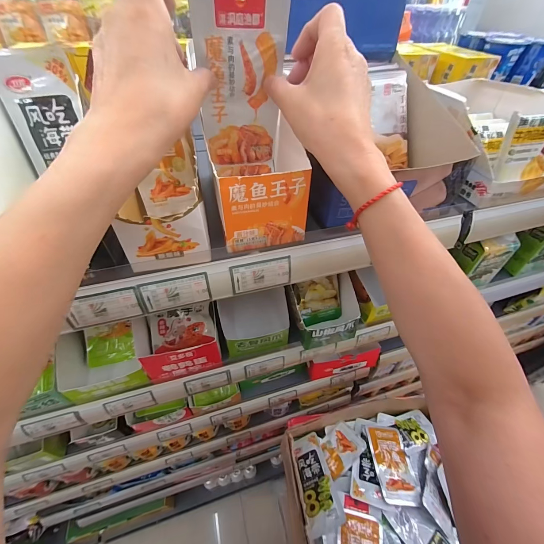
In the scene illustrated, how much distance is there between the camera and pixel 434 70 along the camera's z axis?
2.243 feet

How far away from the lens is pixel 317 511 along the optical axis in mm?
453

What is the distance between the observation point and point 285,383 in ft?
1.88

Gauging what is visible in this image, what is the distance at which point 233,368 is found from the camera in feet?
1.31

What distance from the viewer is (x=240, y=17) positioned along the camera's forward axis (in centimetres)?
21.2

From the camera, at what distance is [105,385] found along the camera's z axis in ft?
1.12

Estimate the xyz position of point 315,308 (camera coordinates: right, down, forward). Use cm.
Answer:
(6.8, 5.8, 42.1)

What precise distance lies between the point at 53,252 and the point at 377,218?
20.8 cm

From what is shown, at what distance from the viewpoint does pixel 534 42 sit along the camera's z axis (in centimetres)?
68.2

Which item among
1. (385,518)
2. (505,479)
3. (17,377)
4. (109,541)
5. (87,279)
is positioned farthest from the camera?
(109,541)

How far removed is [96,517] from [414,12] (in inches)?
106.93

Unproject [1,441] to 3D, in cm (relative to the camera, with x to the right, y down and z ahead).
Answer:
(-15.0, 9.4, 14.9)

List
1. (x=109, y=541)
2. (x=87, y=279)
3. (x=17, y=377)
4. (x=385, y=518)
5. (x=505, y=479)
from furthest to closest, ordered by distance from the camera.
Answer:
(x=109, y=541), (x=385, y=518), (x=87, y=279), (x=505, y=479), (x=17, y=377)

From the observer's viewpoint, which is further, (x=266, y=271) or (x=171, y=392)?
(x=171, y=392)

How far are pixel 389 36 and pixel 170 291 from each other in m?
0.42

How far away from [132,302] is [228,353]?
0.18 m

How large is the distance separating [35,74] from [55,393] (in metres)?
0.35

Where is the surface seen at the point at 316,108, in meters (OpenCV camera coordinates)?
(0.033, -0.119, 0.195)

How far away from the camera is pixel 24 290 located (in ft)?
0.46

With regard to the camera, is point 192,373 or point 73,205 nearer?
point 73,205

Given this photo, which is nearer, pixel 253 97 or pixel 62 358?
pixel 253 97

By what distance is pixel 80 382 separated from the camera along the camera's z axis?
370 millimetres

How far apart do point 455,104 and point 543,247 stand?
34.2cm
